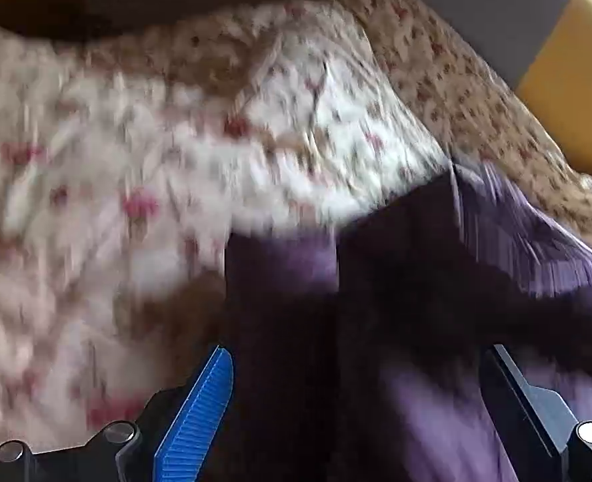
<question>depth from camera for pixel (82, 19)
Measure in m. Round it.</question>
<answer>~1.19 metres.</answer>
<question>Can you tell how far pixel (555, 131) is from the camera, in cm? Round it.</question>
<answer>~75 centimetres.</answer>
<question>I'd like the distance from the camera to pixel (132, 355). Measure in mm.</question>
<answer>~179 millimetres.</answer>
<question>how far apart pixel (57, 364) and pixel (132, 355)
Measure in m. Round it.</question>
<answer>~0.04 metres.</answer>
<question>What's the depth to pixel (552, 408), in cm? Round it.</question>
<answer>~7 centimetres.</answer>
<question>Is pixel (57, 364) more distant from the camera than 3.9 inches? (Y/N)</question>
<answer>Y.</answer>
